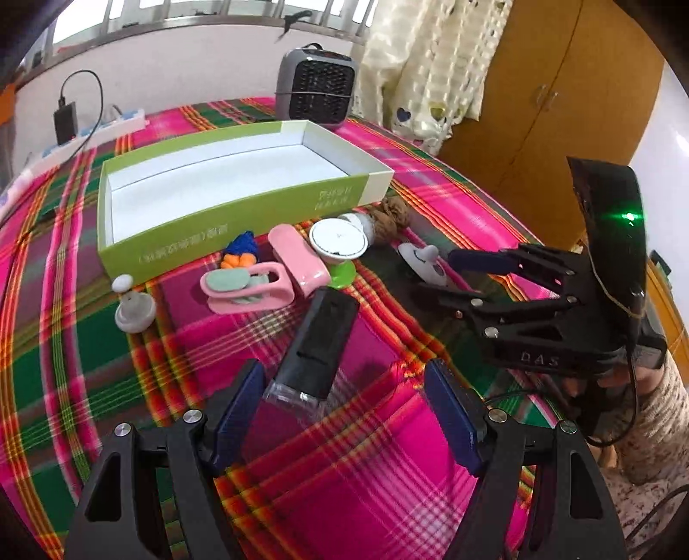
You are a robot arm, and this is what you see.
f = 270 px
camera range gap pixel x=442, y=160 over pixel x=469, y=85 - 0.31 m.
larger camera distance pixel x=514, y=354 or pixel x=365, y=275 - Pixel x=365, y=275.
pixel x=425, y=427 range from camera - 0.12 m.
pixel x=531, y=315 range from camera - 0.12 m.
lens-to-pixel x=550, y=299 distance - 0.12 m.
